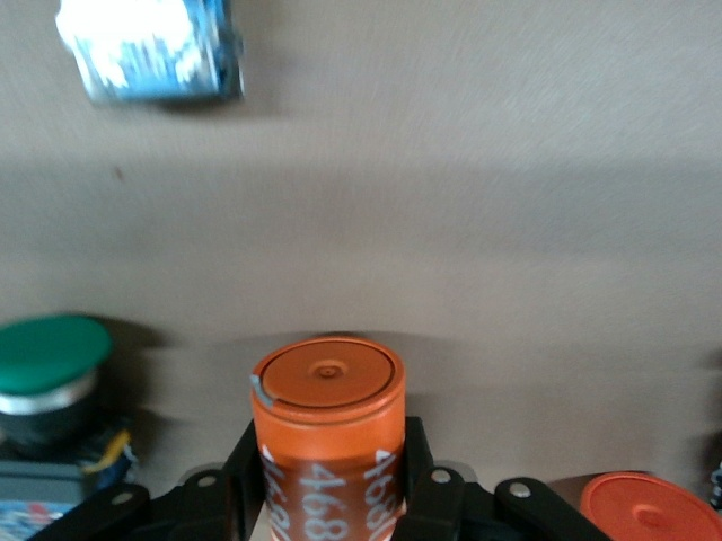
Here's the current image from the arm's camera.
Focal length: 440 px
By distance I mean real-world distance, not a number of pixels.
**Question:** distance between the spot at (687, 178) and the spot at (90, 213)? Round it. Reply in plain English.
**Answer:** Going straight from the spot at (687, 178) to the spot at (90, 213) covers 0.19 m.

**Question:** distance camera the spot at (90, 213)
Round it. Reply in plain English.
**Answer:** The spot at (90, 213) appears at a camera distance of 0.14 m.

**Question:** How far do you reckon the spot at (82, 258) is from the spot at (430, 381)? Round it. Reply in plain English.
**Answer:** In the real scene, the spot at (82, 258) and the spot at (430, 381) are separated by 0.13 m, point to point.

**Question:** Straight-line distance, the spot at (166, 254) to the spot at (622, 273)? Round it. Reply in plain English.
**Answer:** Measured point to point, the spot at (166, 254) and the spot at (622, 273) are 0.16 m apart.

